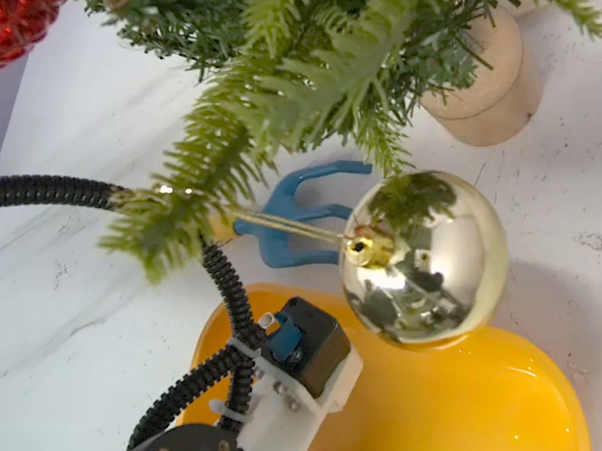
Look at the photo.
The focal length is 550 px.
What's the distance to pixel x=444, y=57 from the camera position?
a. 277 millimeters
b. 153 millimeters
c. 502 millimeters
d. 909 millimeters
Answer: b
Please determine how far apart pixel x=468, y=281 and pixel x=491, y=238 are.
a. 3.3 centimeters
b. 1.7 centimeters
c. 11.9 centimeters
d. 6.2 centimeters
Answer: b
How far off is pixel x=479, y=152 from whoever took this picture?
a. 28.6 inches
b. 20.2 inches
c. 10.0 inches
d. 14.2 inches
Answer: d
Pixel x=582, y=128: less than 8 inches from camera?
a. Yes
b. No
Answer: b
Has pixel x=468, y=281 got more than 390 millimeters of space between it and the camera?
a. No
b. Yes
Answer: a
